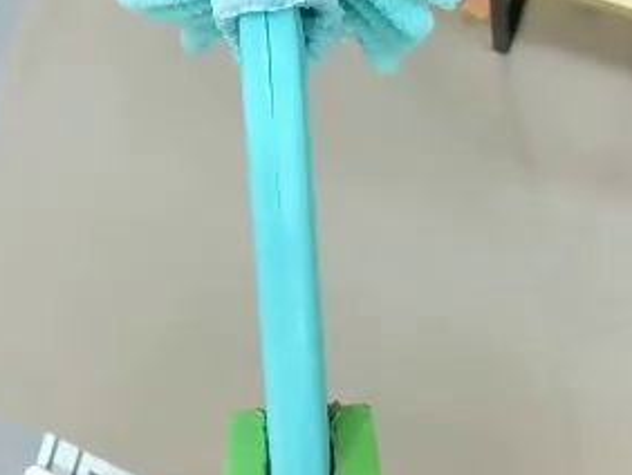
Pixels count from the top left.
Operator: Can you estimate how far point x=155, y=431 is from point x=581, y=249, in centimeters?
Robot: Estimated: 34.4 centimeters.
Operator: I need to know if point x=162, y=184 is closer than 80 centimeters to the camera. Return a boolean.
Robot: True
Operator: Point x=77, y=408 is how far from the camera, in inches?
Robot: Close to 24.6 inches.
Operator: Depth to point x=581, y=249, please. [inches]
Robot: That's 21.4 inches.
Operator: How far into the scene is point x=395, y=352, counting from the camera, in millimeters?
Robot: Roughly 571 millimeters from the viewpoint.
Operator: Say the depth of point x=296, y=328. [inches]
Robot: The depth is 4.7 inches.
